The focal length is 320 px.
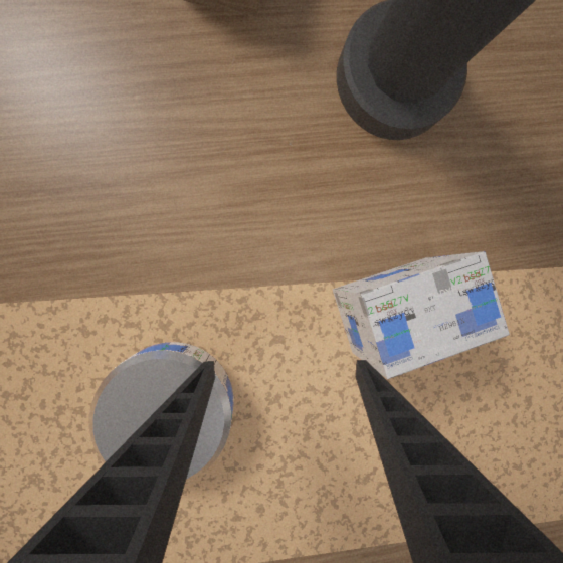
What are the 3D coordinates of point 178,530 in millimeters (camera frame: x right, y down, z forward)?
(-74, 178, 231)

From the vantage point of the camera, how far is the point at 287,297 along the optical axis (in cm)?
23.6

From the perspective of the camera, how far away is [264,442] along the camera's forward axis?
9.30 inches

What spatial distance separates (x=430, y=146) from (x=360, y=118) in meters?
0.060

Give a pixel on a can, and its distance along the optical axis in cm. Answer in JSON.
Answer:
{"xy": [149, 390], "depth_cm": 19.4}

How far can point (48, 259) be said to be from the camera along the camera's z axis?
0.223 m

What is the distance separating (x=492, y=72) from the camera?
251 mm

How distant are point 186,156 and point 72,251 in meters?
0.103

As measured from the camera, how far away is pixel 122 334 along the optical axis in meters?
0.226

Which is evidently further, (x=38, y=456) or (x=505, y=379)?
(x=505, y=379)

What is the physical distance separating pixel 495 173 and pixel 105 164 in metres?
0.290

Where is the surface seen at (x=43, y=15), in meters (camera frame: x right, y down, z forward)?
(-0.162, -0.181, 0.221)

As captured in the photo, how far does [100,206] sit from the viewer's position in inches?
8.88

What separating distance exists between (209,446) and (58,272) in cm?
15.5

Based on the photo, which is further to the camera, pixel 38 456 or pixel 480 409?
pixel 480 409

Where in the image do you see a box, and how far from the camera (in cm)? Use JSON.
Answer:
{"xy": [421, 312], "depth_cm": 17.8}

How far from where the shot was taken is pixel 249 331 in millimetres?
234

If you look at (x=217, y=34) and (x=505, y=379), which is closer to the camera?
(x=217, y=34)

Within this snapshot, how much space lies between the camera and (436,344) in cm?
17.9
